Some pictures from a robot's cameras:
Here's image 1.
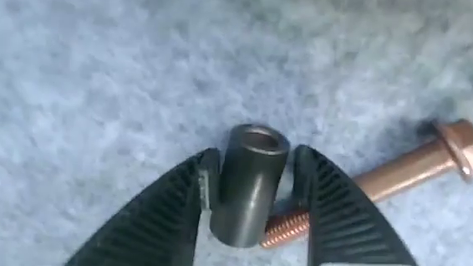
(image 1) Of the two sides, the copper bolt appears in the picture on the right.
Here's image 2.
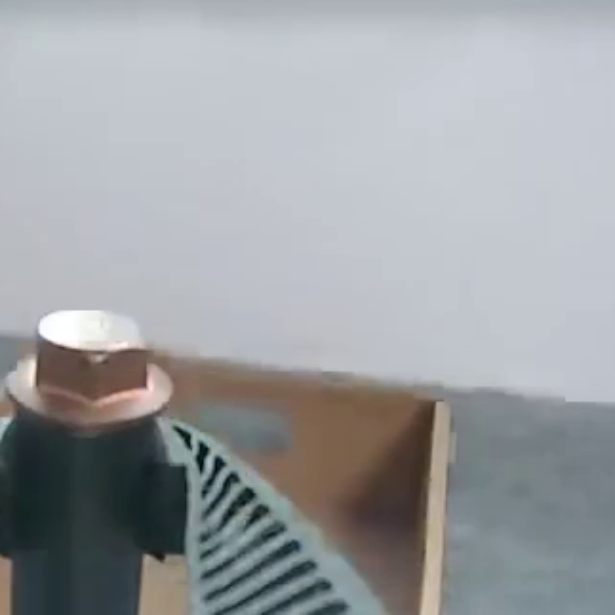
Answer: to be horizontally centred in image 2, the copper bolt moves right.
